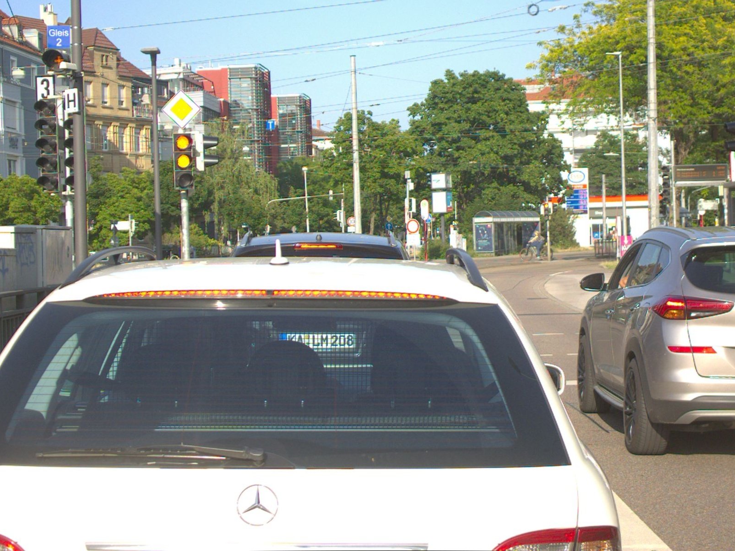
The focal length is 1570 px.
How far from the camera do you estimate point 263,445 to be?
3343mm

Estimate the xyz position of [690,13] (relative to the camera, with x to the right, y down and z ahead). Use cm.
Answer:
(1408, -1136, 6844)

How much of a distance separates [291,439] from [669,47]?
65.2 metres

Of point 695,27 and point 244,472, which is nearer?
point 244,472

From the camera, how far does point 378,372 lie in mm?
3634

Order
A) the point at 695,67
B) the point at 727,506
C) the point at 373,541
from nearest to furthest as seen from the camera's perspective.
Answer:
the point at 373,541, the point at 727,506, the point at 695,67

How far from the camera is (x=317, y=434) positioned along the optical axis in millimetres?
3493

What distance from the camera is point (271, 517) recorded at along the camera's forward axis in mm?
3272

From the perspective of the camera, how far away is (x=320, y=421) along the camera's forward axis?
3.42 meters

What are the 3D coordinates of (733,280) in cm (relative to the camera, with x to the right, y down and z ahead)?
(246, 3, 1056)

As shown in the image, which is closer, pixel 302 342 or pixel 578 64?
pixel 302 342

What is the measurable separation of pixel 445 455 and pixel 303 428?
0.36 m

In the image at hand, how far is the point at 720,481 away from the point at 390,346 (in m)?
6.99

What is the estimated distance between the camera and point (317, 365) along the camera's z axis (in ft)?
11.6

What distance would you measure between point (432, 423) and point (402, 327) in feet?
1.53

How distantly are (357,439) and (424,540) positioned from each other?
0.90 feet

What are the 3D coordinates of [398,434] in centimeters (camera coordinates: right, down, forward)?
(7, 38, 381)

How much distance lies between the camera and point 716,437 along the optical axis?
11.1 meters

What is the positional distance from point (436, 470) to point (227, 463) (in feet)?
1.47

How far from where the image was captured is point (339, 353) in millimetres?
3593

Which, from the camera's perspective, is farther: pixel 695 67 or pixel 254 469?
pixel 695 67

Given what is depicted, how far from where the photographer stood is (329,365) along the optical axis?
359cm

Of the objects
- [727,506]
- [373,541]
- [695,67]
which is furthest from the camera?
[695,67]
